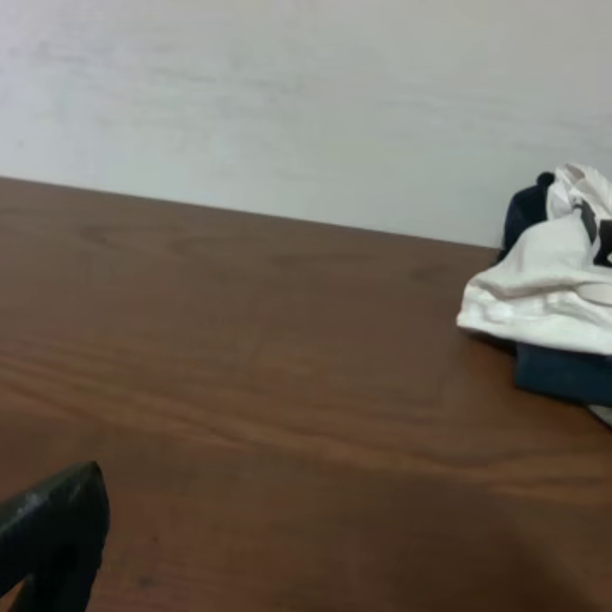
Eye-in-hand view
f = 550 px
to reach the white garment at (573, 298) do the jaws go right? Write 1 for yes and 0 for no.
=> 1
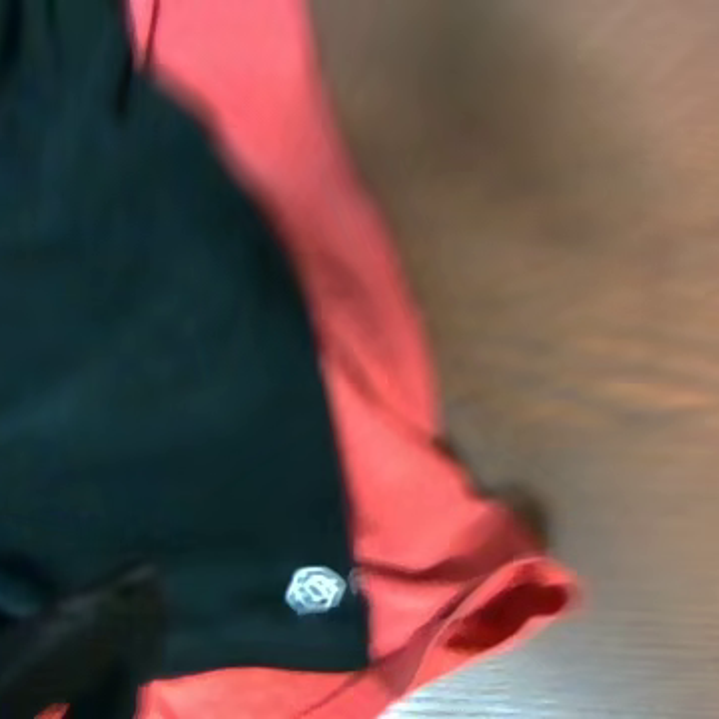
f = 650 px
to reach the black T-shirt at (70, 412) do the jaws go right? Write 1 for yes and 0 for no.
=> 0
